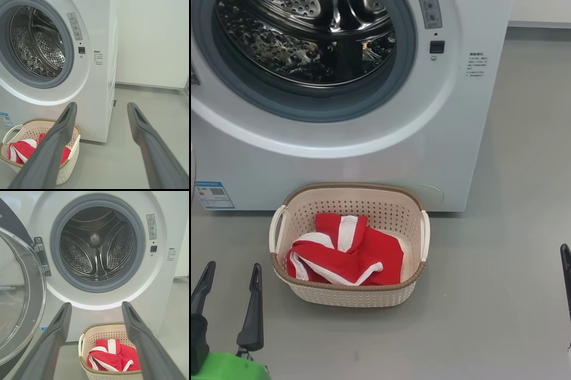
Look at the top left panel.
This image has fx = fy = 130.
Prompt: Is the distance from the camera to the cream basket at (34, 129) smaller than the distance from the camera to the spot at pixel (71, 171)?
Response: no

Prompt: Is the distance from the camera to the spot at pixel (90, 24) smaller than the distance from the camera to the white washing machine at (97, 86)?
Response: yes

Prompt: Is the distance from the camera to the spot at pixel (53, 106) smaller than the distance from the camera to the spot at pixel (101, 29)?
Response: no

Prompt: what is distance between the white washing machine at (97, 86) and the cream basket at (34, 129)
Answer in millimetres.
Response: 373 mm

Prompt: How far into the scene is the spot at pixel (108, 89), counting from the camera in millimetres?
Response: 503 mm

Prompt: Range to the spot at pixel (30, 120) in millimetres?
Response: 575 mm

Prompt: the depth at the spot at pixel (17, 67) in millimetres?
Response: 559 mm

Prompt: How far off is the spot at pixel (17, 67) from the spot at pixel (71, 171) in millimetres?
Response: 486 mm

